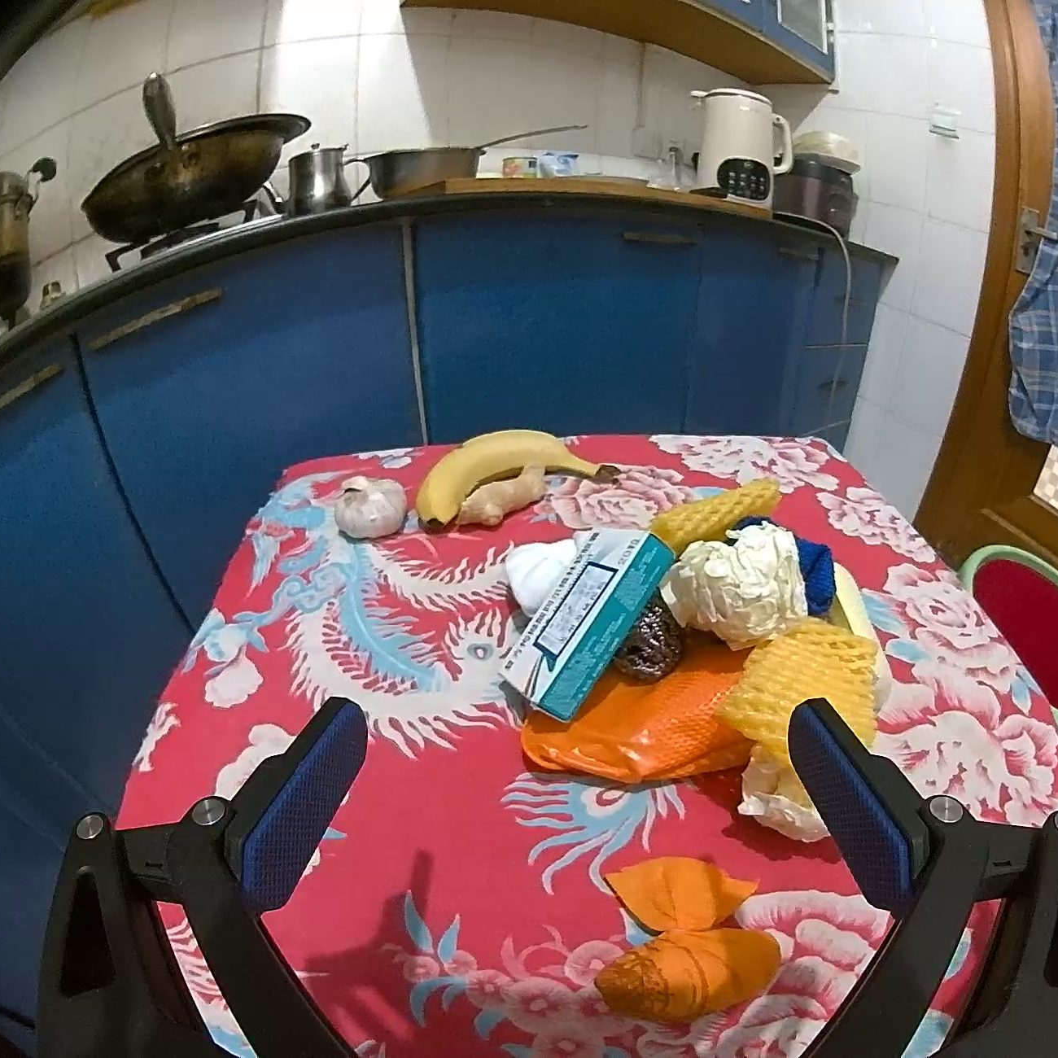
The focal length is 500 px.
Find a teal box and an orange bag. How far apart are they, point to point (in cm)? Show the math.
Teal box: pixel (600, 596), depth ≈ 21.3 cm
Orange bag: pixel (631, 732), depth ≈ 20.1 cm
Difference in the image plane ≈ 5.8 cm
Depth difference = 21.3 − 20.1 = 1.2 cm
Straight-line distance = √(difference in the image plane² + depth difference²) = √(5.8² + 1.2²) = 5.9 cm
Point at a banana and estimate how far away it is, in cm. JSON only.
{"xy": [487, 456], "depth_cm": 38.8}
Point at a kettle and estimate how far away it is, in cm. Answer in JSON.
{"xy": [731, 167], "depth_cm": 74.2}
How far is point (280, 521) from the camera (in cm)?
35.9
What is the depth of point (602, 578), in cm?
22.1
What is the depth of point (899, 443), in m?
1.221
